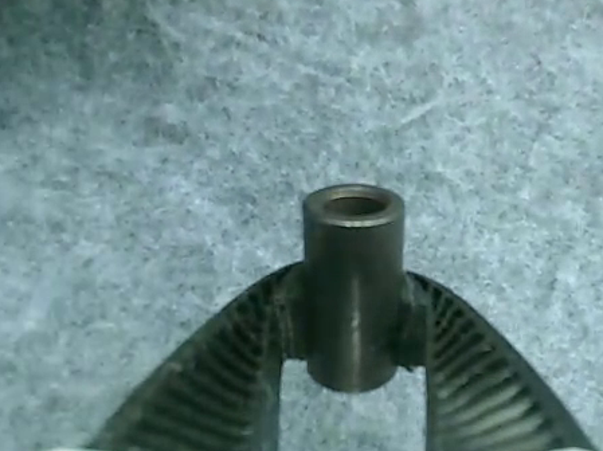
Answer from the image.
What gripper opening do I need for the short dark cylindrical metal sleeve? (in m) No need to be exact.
0.02 metres
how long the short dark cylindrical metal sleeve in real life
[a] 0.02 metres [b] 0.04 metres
b
